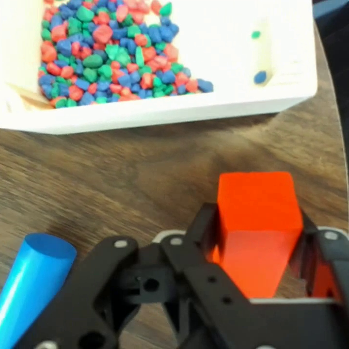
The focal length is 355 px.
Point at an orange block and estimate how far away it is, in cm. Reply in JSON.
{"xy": [259, 203], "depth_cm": 14.4}
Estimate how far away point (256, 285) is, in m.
0.164
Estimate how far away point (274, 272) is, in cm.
15.6
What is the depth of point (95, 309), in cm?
9.2
